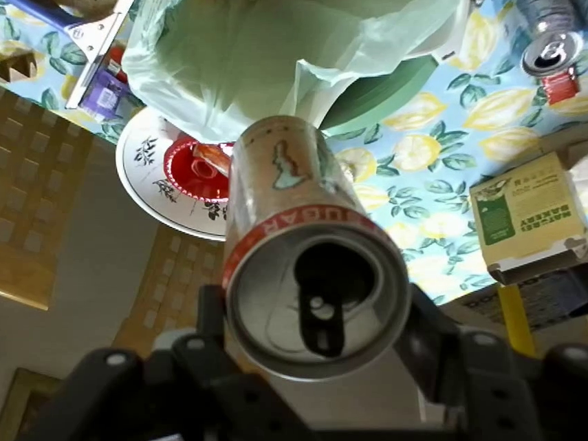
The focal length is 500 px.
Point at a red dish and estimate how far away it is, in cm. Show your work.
Location: (196, 177)
Opposite edges: (179, 189), (209, 164)
Span in the image = sqrt((209 - 179)^2 + (189 - 164)^2) = 39 px
True span: about 6.7 cm
Distance = focal length * true span / span in the image = 500 * 6.7 / 39 = 85.9 cm
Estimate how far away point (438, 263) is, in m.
1.035
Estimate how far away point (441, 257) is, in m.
1.016
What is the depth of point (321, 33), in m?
0.466
